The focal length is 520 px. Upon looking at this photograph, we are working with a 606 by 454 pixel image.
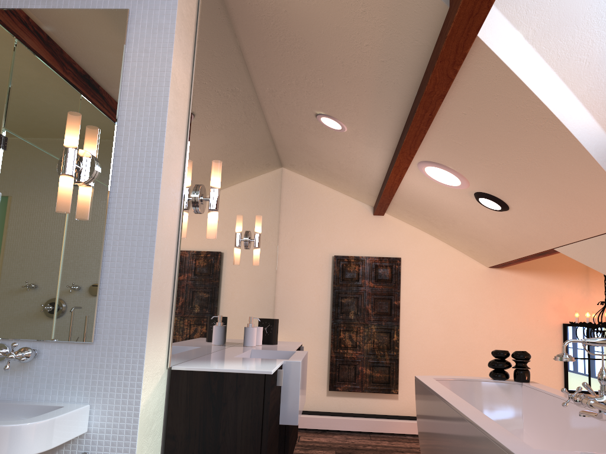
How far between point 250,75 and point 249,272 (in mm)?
1271

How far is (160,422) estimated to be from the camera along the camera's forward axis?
1.85 m

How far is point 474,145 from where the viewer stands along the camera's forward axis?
2751 mm

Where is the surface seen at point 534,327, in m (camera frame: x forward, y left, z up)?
(4.95, -2.19, -0.75)

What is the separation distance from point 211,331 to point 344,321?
2651 millimetres

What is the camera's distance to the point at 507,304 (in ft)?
16.4

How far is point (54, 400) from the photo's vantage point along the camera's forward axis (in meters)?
1.66

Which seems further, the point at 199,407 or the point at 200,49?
the point at 200,49

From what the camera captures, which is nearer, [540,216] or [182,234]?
[182,234]

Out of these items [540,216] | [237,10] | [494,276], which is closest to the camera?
[237,10]

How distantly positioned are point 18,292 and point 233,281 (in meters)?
1.39

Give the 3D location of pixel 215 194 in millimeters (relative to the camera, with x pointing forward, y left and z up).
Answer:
(2156, 359, 219)

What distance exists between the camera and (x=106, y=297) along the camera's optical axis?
1.69 m

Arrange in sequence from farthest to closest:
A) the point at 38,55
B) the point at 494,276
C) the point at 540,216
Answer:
the point at 494,276 → the point at 540,216 → the point at 38,55

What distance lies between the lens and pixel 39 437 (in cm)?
139

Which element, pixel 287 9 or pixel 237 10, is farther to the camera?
pixel 237 10

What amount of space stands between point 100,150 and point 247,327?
1562 millimetres

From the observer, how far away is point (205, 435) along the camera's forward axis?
6.13 feet

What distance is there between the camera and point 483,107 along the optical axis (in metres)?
2.34

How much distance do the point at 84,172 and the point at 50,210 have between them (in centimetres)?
17

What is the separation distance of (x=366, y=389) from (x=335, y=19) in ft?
11.7

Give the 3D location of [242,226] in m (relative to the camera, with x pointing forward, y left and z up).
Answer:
(3.21, 0.37, 0.13)

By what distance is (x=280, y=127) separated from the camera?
407 centimetres
